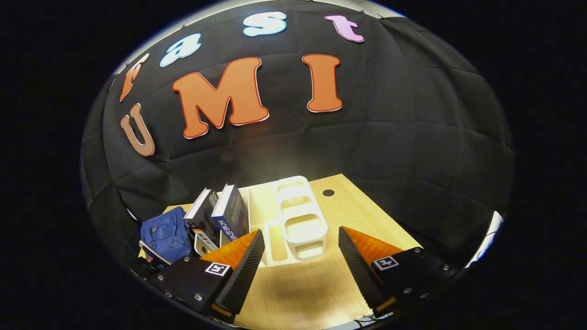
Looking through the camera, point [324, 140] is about 602 millimetres away.
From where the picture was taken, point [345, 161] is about 692 millimetres away.
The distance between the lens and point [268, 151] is 579 millimetres.
